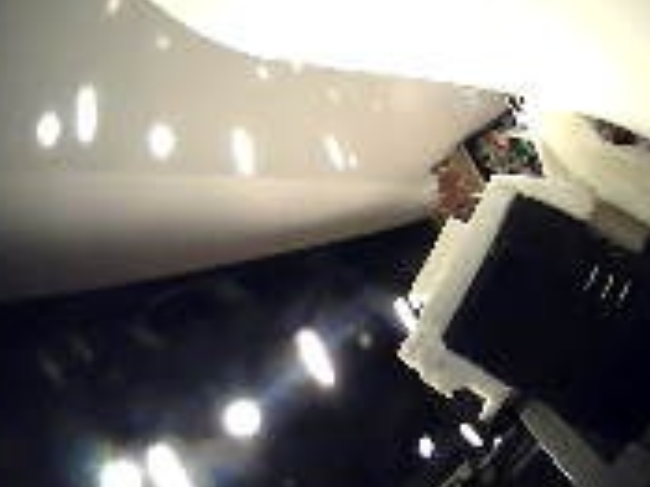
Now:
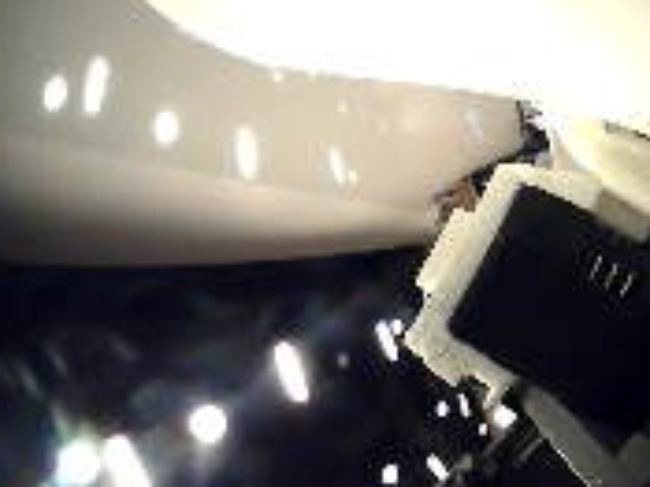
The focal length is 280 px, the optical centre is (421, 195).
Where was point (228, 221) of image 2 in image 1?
[234, 221]
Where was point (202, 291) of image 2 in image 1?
[219, 294]
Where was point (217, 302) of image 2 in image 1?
[235, 302]
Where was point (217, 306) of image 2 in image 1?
[236, 306]
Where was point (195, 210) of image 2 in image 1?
[200, 215]
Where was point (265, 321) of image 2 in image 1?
[284, 313]
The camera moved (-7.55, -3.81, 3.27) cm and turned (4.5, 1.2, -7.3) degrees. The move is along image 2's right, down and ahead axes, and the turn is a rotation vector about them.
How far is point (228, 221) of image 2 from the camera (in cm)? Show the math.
In image 1: (234, 221)
Lens distortion: too large to triangulate
Depth ≈ 219.0 cm
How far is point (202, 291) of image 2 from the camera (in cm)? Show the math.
In image 1: (219, 294)
Lens distortion: too large to triangulate
Depth ≈ 255.6 cm
